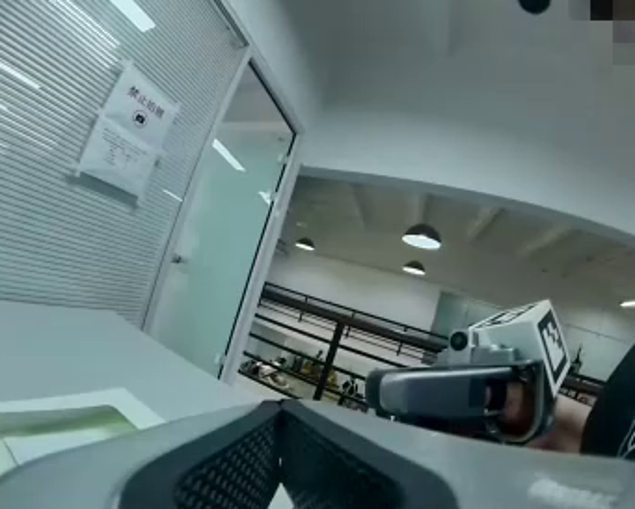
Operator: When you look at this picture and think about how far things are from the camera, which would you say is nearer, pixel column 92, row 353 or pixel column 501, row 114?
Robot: pixel column 92, row 353
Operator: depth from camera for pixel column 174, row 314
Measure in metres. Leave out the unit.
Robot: 1.52
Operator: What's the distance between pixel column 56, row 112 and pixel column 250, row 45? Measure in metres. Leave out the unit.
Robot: 1.21
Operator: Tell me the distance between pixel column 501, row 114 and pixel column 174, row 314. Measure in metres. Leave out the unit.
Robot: 2.99
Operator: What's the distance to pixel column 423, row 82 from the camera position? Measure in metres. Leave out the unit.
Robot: 2.37
